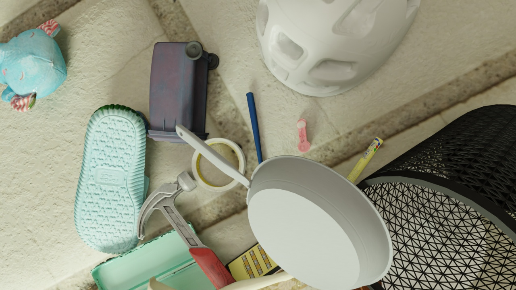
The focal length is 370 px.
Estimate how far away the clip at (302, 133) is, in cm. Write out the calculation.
Opposite edges: (302, 118), (304, 153)
True span ~ 5.7 cm
Span in pixels = sqrt((304 - 302)**2 + (153 - 118)**2) = 35 px
Depth = focal length * true span / span in pixels = 370 * 5.7 / 35 = 60.3 cm
